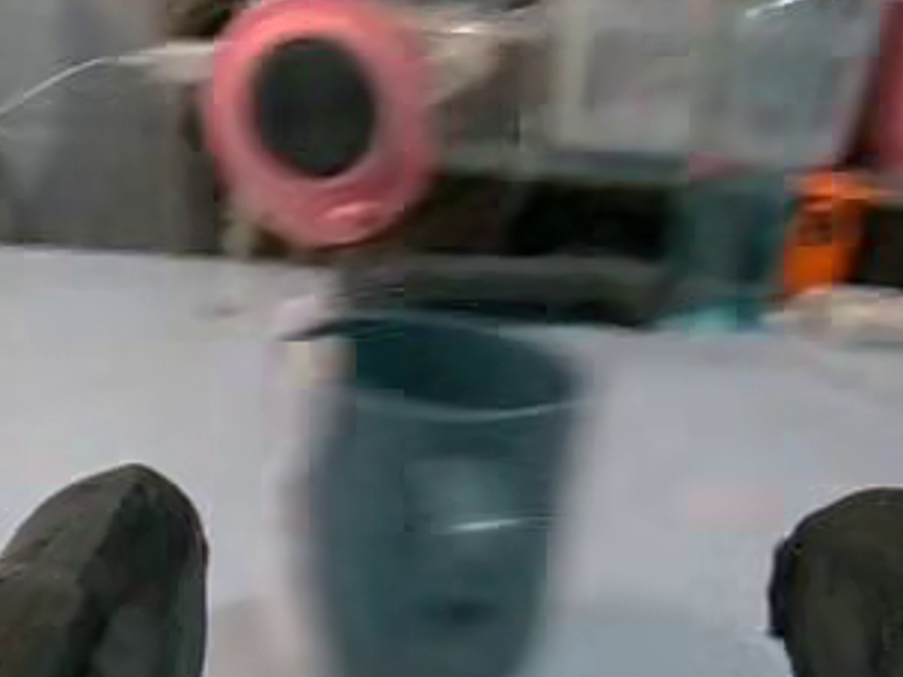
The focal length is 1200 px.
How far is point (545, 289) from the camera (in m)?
0.721
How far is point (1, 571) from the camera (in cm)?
8.3
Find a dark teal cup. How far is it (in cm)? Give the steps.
Location: (438, 509)
Edges: (308, 506), (551, 550)
Size in the image = √((551 - 308)² + (550 - 506)²) = 247 px
True size ≈ 5.8 cm
Depth = focal length × true size / size in the image = 1200 × 5.8 / 247 = 28.2 cm
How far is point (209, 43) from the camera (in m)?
0.931
